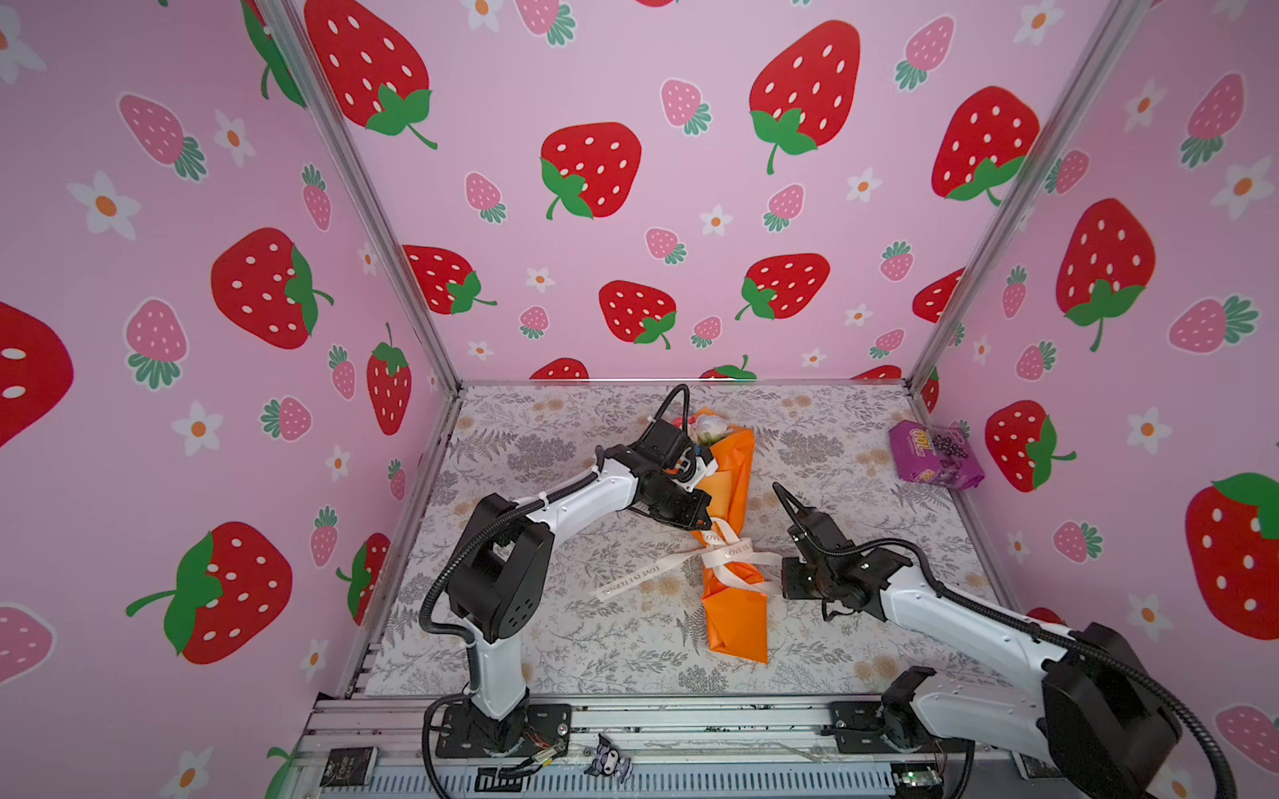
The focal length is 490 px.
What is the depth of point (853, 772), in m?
0.723
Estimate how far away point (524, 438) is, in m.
1.132
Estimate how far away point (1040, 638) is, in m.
0.463
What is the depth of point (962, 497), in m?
1.075
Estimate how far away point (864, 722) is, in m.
0.757
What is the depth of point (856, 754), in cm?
73.6
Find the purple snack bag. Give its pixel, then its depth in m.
(934, 455), 1.021 m
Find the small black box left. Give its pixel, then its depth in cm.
(344, 766), 70.6 cm
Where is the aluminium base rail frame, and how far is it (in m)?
(355, 746), 0.733 m
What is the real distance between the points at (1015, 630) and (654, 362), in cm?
91.4
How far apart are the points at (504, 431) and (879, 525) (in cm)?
85.0
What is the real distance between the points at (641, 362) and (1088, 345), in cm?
85.7
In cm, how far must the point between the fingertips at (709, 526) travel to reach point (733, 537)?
4.7
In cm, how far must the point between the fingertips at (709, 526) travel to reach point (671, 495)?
13.9
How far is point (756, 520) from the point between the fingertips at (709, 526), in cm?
15.5
